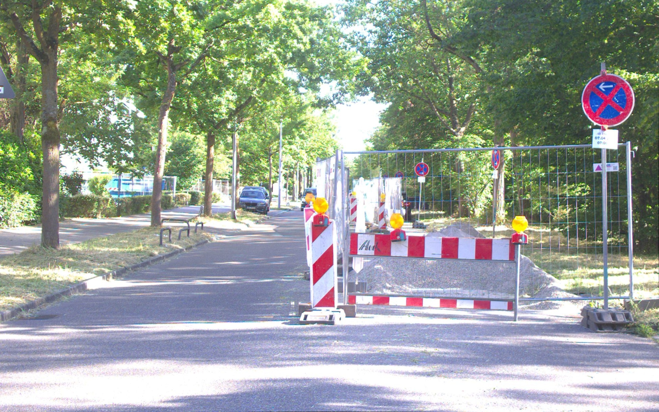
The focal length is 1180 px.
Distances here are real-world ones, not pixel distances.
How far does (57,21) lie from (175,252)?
234 inches

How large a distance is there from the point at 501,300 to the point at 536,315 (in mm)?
2010

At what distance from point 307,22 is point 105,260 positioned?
57.8ft

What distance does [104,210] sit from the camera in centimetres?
5000

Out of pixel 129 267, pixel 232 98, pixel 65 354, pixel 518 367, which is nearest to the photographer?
pixel 518 367

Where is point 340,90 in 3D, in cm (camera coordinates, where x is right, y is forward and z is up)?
(55, 4993, 470)

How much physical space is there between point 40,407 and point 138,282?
1198 centimetres

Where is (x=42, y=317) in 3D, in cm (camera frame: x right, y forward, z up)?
(-364, 1502, -147)

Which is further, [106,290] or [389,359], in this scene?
[106,290]

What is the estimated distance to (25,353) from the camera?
11481mm

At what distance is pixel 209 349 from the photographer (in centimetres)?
1152

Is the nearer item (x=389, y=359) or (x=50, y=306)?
(x=389, y=359)

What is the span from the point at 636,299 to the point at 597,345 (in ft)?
10.8

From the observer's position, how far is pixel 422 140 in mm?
66567

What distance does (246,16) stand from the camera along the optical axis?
35.0 metres

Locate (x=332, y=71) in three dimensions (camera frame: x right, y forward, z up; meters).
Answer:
(0.20, 48.58, 5.34)

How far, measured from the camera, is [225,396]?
8.78 meters

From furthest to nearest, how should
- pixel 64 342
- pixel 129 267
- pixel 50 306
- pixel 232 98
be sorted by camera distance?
pixel 232 98
pixel 129 267
pixel 50 306
pixel 64 342

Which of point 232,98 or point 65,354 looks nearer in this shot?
point 65,354

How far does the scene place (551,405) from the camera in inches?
337

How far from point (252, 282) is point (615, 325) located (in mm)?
8275

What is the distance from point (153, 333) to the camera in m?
12.9

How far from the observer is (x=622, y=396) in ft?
29.8
